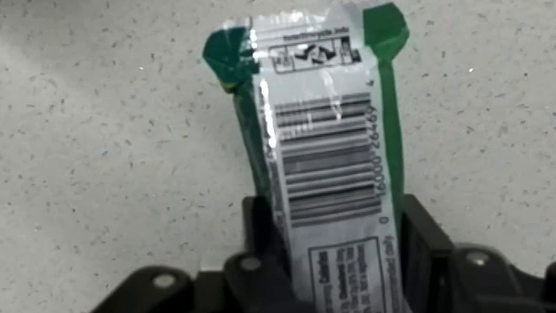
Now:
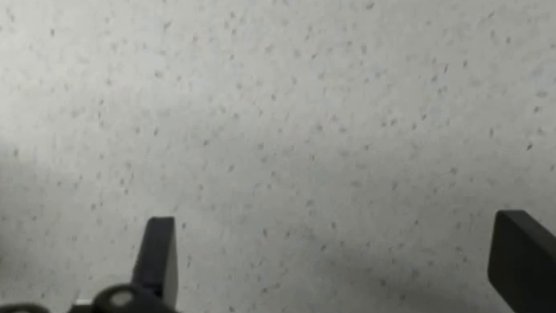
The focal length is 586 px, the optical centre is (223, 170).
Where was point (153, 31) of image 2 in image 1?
out of view
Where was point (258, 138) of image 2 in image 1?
out of view
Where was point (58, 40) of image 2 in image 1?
out of view
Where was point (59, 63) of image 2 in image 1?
out of view
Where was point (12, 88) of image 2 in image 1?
out of view
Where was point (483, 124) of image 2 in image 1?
out of view
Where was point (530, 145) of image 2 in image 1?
out of view
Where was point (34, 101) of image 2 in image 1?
out of view
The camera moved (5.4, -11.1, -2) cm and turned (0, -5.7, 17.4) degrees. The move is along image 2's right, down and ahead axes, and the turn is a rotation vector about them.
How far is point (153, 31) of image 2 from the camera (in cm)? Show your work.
In image 1: out of view, so can't triangulate
Estimated depth ~ 26.0 cm
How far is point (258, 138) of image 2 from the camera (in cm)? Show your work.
In image 1: out of view, so can't triangulate
Estimated depth ~ 26.9 cm
